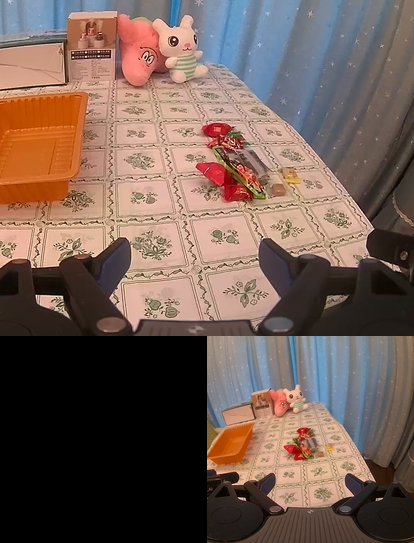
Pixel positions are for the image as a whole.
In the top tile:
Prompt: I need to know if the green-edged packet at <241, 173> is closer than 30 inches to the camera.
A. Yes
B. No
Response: A. Yes

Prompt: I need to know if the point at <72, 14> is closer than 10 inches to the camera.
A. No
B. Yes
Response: A. No

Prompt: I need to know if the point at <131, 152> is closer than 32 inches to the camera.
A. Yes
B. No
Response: A. Yes

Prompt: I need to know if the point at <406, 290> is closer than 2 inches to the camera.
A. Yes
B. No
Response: B. No

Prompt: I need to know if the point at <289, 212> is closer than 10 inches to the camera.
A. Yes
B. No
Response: B. No

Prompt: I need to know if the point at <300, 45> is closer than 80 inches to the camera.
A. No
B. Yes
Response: B. Yes

